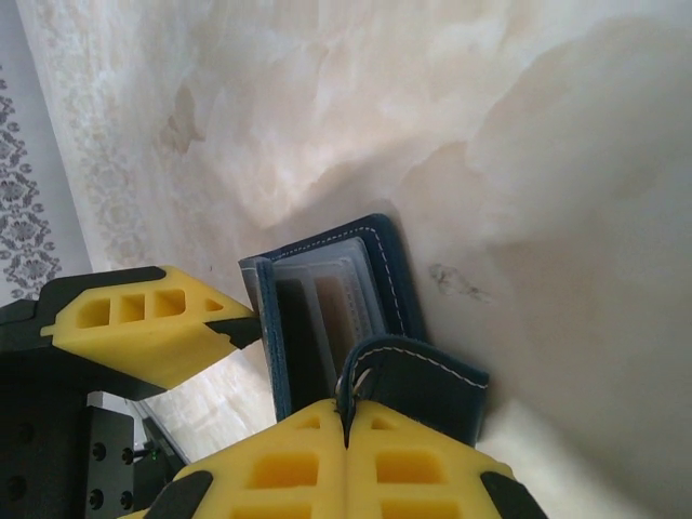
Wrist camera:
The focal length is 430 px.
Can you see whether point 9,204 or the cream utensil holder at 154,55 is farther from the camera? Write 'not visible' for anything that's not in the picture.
not visible
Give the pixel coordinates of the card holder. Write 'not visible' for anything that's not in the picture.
395,270
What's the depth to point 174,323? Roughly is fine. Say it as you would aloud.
five inches
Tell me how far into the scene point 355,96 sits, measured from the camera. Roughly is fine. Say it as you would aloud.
four inches
